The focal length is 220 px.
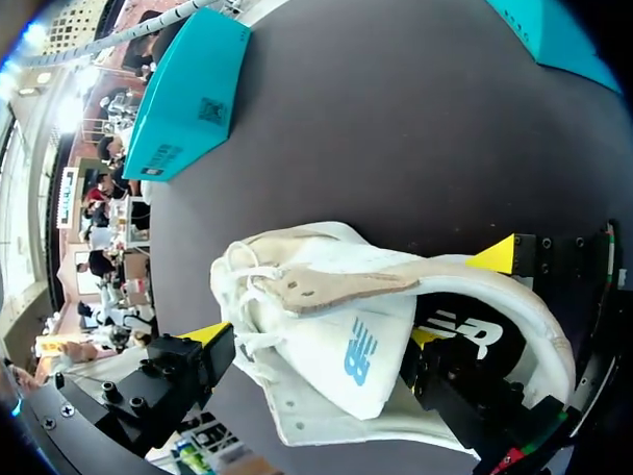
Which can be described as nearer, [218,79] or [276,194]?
[276,194]

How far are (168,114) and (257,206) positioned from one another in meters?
0.19

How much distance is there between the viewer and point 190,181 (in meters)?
0.39

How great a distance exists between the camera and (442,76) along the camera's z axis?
127mm

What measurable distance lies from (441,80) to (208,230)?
0.37 m

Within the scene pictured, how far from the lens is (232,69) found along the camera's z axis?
28.4 cm

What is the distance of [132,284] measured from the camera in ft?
5.72

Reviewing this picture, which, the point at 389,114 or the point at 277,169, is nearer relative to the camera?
the point at 389,114

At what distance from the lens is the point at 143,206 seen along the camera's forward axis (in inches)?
76.39

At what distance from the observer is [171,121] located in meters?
0.22

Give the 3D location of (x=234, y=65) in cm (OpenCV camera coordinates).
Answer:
(-14.5, -31.1, 28.6)

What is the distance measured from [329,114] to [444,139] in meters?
0.11

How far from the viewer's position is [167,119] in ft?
0.71

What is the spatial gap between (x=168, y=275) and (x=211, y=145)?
0.38 metres

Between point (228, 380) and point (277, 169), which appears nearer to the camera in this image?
point (277, 169)

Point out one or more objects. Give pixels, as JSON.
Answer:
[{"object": "beige mesh shoe", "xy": [296, 290]}]

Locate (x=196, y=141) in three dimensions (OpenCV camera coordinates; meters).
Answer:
(-0.193, -0.156, 0.292)

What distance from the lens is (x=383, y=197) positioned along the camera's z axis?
167mm
